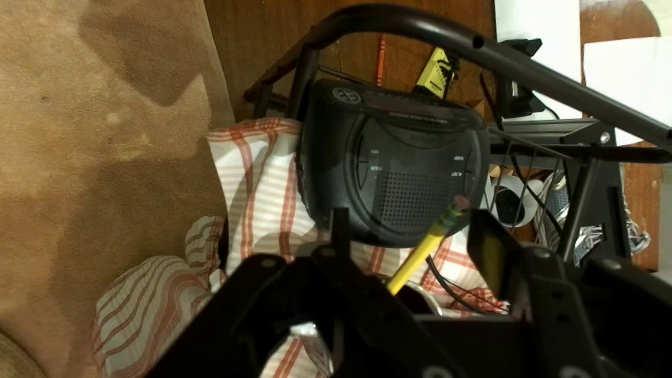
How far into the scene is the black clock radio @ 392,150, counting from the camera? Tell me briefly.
Measured from the camera, the black clock radio @ 392,150 is 0.236 metres away.
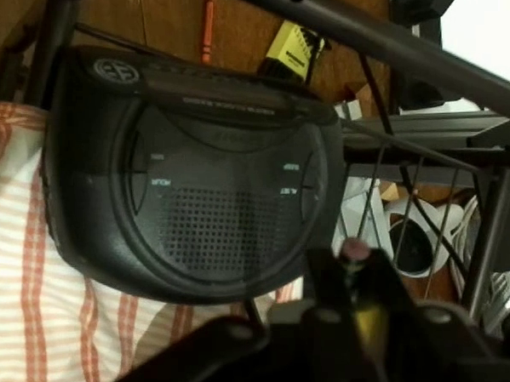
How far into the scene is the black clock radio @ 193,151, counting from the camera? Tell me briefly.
Measured from the camera, the black clock radio @ 193,151 is 0.253 metres away.
